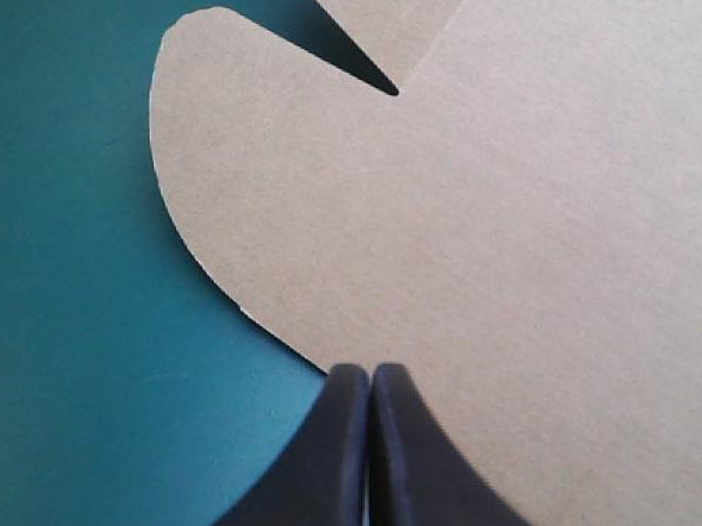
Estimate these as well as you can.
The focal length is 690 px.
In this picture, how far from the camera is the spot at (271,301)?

It's about 25.4 centimetres away.

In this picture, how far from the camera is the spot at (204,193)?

It's about 27.5 centimetres away.

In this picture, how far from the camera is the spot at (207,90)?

It's about 29.6 centimetres away.

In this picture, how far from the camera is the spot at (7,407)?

It's about 24.0 centimetres away.

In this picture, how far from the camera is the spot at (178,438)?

It's about 23.3 centimetres away.

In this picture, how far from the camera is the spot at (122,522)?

It's about 22.3 centimetres away.

